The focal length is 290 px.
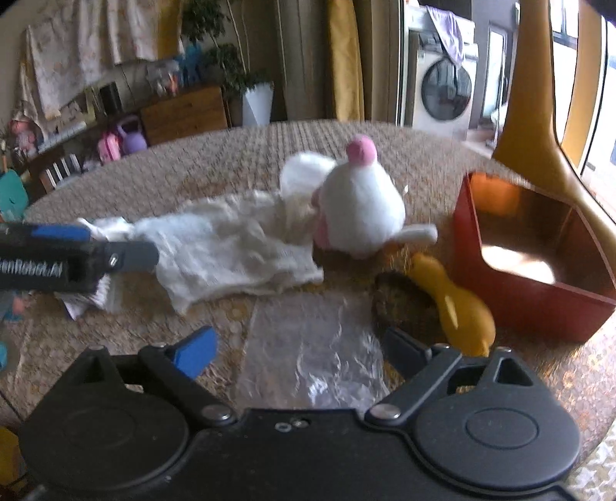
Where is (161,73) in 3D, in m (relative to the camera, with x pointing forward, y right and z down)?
(1.388, -0.919, -1.233)

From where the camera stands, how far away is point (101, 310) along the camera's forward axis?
0.912 feet

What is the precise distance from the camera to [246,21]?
51.42 inches

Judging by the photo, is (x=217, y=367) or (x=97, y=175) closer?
(x=217, y=367)

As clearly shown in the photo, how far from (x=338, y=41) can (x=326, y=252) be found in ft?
5.067

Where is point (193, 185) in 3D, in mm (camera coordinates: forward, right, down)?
(470, -195, -139)

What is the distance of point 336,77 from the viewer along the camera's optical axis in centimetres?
138.8

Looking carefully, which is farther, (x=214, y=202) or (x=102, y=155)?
(x=102, y=155)

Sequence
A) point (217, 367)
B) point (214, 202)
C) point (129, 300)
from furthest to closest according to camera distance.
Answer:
1. point (214, 202)
2. point (129, 300)
3. point (217, 367)

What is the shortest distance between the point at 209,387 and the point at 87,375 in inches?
6.27

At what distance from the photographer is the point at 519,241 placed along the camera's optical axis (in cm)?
31.4

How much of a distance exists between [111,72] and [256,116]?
3.700 feet

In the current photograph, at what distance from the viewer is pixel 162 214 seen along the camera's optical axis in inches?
16.16

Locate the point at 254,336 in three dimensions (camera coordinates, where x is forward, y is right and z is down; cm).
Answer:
(25.0, -4.4, 6.6)

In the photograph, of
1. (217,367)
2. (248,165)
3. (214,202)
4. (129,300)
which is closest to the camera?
(217,367)

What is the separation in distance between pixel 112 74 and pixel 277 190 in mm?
1952

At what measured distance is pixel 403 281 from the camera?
0.903 feet

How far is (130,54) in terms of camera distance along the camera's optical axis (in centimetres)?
120.5

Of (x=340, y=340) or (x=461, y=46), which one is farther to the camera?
(x=461, y=46)

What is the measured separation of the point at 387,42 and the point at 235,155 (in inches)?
54.50

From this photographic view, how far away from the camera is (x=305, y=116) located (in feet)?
5.655

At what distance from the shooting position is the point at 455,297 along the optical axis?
0.214 meters

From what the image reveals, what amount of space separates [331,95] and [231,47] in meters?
0.739
